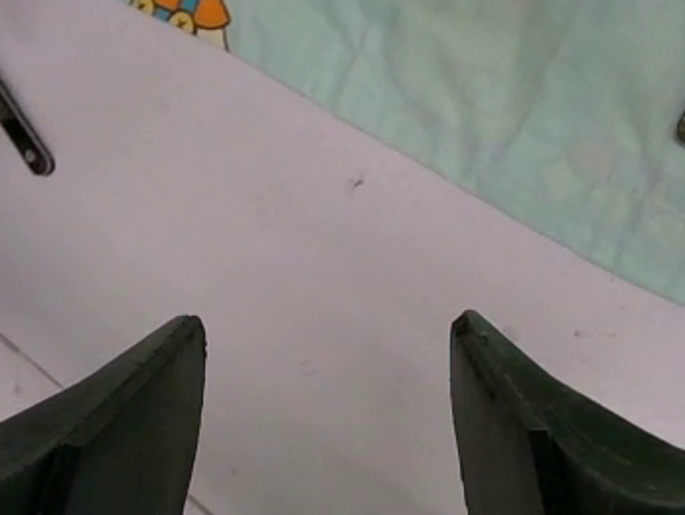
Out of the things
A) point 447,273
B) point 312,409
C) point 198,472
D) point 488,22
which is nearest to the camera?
point 488,22

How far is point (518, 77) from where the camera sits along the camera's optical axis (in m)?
0.292

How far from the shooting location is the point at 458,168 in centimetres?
30.8

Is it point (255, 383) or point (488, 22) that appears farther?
point (255, 383)

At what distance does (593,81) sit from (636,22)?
0.025 meters

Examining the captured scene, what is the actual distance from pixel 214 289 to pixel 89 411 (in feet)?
0.910

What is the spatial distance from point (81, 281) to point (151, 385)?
323 mm

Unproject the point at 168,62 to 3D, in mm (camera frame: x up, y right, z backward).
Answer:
(93, -83, -369)

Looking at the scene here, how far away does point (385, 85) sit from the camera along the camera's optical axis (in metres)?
0.318

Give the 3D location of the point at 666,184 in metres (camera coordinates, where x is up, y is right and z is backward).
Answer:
(0.026, 0.114, -0.273)

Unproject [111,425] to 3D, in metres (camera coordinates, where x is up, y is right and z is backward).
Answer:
(-0.020, -0.027, -0.093)

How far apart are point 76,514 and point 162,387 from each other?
0.034 m

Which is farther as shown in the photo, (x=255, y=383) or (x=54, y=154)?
(x=54, y=154)

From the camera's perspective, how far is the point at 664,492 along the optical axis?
0.065 meters

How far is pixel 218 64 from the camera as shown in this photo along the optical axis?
0.356 m

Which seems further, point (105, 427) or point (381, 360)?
point (381, 360)

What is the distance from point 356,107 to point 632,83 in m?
0.111

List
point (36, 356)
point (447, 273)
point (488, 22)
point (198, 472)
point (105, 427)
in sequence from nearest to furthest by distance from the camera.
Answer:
point (105, 427)
point (488, 22)
point (447, 273)
point (198, 472)
point (36, 356)

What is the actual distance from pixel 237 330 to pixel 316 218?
0.069 metres

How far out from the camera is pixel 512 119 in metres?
0.295

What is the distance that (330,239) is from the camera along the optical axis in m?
0.340

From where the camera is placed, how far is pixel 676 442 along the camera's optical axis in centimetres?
28.3

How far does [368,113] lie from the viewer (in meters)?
0.324
